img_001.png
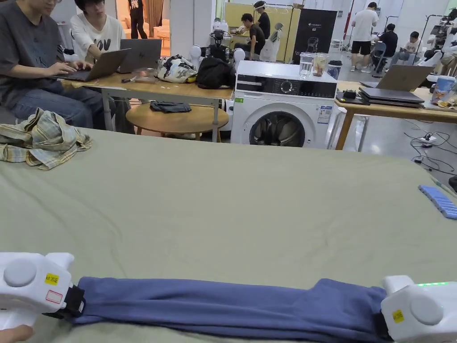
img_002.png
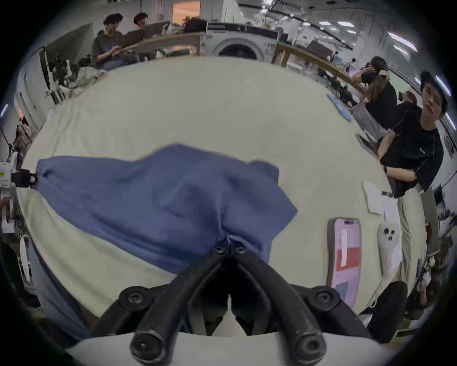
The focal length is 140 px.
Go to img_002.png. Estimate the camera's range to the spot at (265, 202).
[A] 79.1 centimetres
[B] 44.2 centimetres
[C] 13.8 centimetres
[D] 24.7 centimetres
[C]
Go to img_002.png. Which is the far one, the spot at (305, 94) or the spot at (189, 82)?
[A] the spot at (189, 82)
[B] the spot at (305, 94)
[B]
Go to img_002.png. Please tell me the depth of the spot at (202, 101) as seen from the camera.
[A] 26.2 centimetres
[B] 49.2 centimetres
[A]
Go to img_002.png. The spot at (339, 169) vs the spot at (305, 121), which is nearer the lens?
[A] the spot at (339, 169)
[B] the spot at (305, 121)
[A]
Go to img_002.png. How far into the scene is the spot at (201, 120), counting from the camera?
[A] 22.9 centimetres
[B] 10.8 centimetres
[A]
